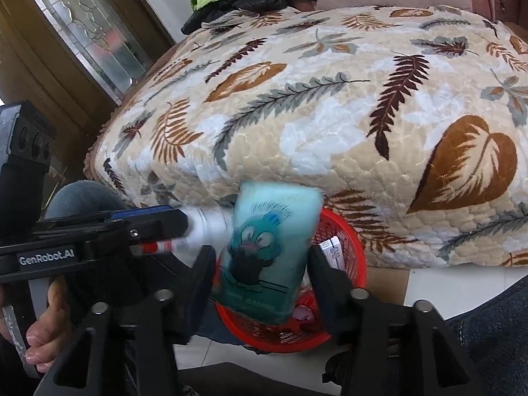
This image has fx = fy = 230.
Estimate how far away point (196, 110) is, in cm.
38.2
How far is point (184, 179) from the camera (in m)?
0.391
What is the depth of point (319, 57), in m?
0.344
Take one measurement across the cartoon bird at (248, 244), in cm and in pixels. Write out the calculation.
Actual size ≈ 2.6 cm
Edges: (231, 237), (276, 257)
Size in pixels = √((276 − 231)² + (257 − 237)²) = 49 px
